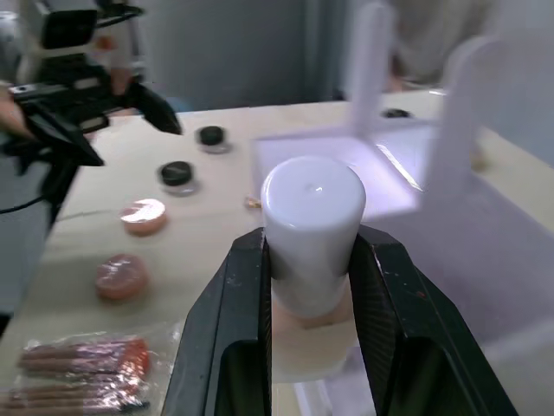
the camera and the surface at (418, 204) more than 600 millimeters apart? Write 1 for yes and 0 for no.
0
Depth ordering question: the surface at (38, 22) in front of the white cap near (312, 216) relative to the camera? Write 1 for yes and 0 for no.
0
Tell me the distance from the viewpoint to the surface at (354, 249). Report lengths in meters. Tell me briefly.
The surface at (354, 249) is at a depth of 0.090 meters.
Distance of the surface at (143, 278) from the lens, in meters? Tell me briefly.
Looking through the camera, the surface at (143, 278) is about 0.364 meters away.
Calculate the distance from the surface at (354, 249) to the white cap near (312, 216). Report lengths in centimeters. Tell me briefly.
The 3D distance between the surface at (354, 249) and the white cap near (312, 216) comes to 2.1 centimeters.
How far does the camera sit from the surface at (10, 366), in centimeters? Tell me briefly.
The surface at (10, 366) has a depth from the camera of 29.5 centimeters.
